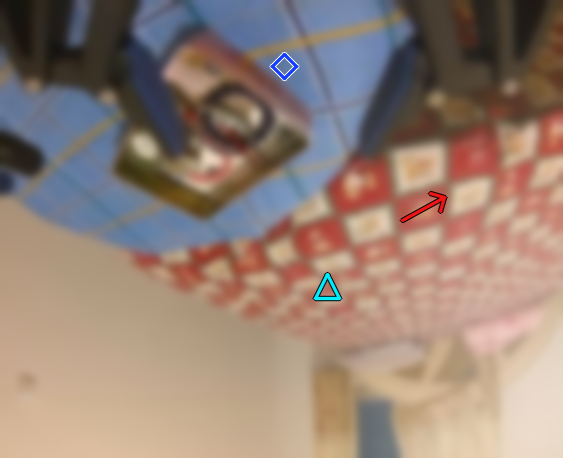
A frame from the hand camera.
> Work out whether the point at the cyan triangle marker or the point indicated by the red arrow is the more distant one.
point at the cyan triangle marker
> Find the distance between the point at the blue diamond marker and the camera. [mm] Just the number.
230
